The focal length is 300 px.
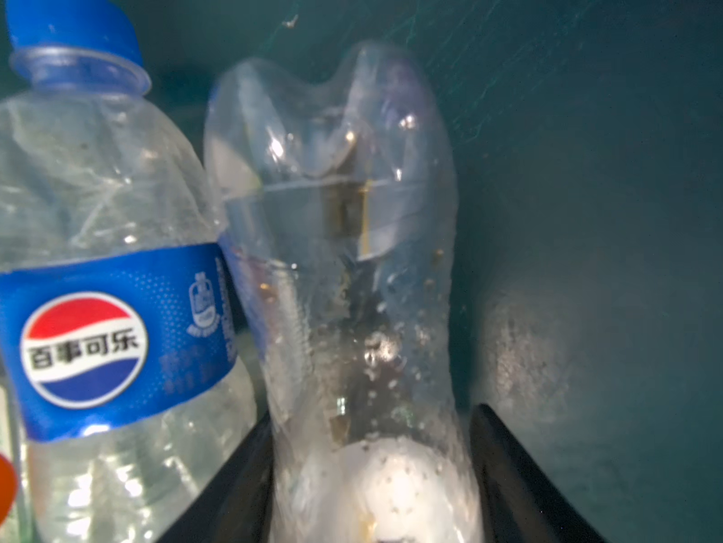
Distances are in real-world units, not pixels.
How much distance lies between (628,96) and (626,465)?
119mm

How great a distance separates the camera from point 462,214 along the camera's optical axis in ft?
0.351

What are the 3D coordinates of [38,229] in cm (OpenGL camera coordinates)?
(-7.8, 1.0, -7.5)

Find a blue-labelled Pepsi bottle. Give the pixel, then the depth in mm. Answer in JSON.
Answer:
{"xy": [91, 282], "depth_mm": 77}

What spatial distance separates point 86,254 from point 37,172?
0.021 m

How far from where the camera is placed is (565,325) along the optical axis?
107 millimetres

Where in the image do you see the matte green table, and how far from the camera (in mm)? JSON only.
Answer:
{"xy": [636, 235], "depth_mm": 97}

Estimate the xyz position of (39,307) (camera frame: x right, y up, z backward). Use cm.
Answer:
(-7.7, -0.8, -7.6)

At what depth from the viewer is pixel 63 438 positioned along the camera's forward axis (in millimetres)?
80

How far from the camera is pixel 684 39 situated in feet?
0.278

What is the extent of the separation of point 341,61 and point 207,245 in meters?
0.075

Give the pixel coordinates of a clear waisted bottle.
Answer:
[335,245]

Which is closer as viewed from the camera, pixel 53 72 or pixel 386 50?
pixel 53 72

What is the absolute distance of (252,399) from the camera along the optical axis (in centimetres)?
11.5

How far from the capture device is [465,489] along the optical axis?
0.079 m

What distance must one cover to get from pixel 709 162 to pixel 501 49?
7.2 cm

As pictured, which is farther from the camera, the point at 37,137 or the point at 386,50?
the point at 386,50

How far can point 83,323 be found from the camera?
0.254 feet

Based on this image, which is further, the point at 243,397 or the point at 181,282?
the point at 243,397

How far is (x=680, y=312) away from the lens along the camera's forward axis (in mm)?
99
